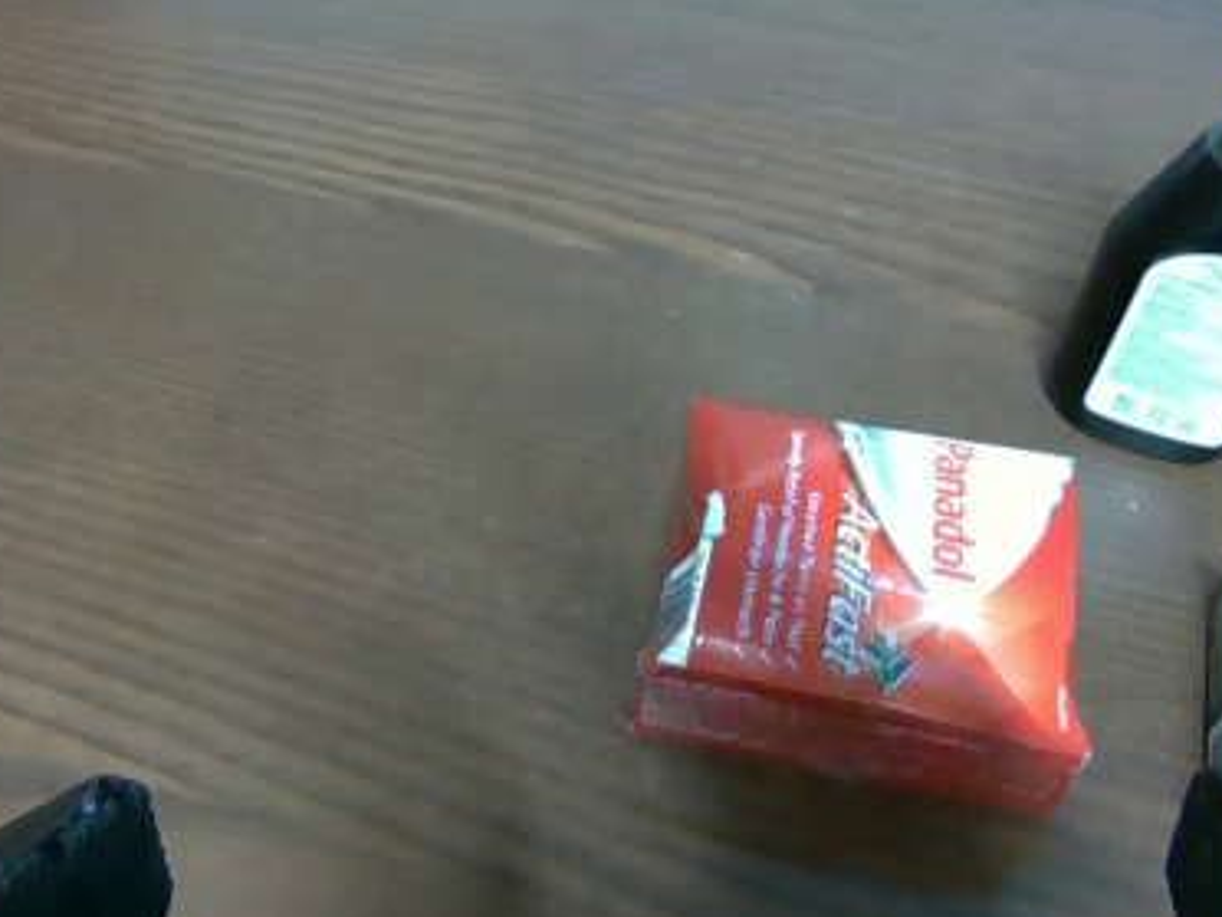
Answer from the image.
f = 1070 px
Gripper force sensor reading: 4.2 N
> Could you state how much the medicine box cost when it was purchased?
The photo cannot show its price.
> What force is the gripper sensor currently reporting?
The gripper force sensor is reporting 4.2 N.
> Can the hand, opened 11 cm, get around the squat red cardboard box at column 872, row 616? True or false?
true
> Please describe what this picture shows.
The picture shows a red and white Panadol ActiFast box lying on a brown wooden surface, with a dark bottle bearing a pale label partly visible at the right and dark gripper tips at the lower corners.
